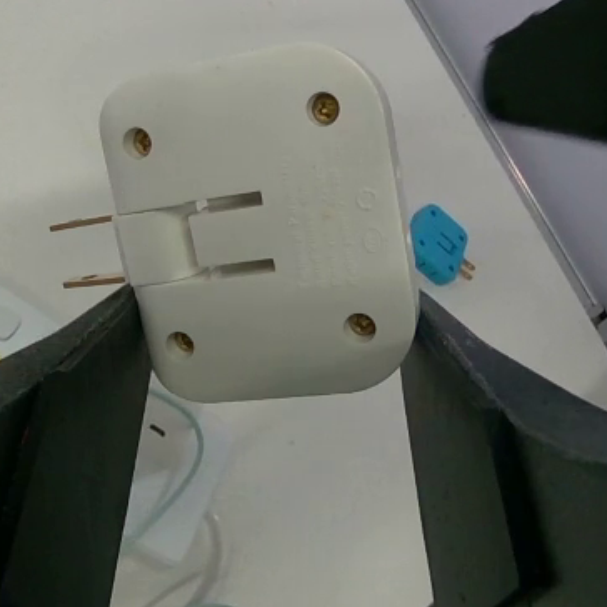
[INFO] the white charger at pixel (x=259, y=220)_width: 5.5cm
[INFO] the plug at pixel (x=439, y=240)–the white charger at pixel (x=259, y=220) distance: 47.4cm
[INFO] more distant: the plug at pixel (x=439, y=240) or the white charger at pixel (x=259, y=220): The plug
